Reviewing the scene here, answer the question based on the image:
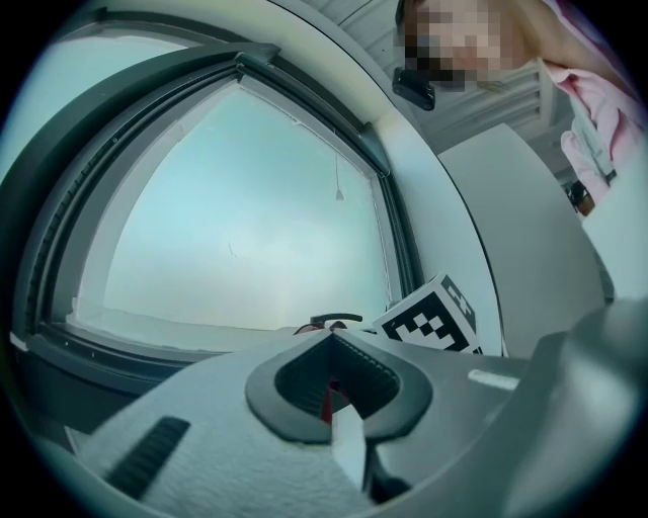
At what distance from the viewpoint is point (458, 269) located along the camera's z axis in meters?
0.470

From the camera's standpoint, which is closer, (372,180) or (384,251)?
(384,251)

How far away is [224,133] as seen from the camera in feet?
0.858

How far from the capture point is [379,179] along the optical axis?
2.363 ft

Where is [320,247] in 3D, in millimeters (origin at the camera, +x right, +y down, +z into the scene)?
(-16, -21, 372)

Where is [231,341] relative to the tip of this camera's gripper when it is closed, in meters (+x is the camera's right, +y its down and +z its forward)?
(-0.148, 0.073, 0.077)

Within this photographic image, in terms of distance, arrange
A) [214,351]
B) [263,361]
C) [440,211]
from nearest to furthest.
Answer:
[263,361]
[214,351]
[440,211]

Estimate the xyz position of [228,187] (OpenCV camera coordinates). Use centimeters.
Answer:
(-18.8, -13.0, 24.9)

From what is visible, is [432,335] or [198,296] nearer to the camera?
[432,335]

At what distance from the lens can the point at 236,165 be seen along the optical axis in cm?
27.0

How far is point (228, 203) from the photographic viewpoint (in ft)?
0.796

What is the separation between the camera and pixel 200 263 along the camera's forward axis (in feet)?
0.625

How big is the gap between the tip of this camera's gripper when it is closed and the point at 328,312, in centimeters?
23.2

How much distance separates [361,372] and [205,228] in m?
0.276

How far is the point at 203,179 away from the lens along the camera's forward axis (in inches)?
8.50

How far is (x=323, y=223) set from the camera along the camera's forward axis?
16.04 inches

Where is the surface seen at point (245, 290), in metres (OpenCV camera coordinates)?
(-0.131, 0.056, 0.226)

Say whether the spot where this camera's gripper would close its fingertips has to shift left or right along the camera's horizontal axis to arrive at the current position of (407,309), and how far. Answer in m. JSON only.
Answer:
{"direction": "right", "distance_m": 0.056}

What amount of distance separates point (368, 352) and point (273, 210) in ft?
1.012

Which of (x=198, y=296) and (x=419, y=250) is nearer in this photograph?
(x=198, y=296)

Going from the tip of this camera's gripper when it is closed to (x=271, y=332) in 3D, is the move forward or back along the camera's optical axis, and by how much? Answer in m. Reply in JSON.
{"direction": "forward", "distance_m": 0.121}

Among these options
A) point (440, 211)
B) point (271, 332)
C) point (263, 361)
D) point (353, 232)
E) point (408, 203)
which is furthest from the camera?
point (408, 203)

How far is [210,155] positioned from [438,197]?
81.1cm

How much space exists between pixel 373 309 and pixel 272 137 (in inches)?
23.72

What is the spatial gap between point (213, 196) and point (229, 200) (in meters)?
0.030

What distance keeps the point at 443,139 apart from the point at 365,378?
217.5 centimetres

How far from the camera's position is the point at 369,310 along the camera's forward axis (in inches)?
17.24
